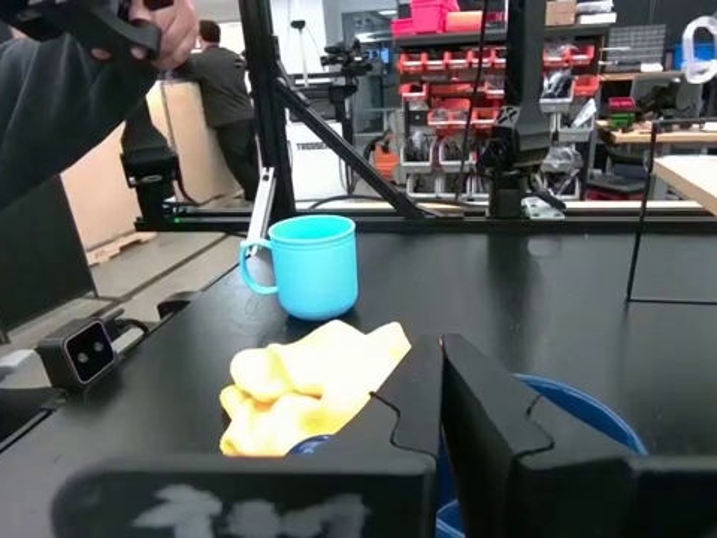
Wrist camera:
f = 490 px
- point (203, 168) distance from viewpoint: 3.6m
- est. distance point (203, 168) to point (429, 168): 1.8m
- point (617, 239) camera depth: 0.7m
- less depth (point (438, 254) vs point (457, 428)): Point (457, 428)
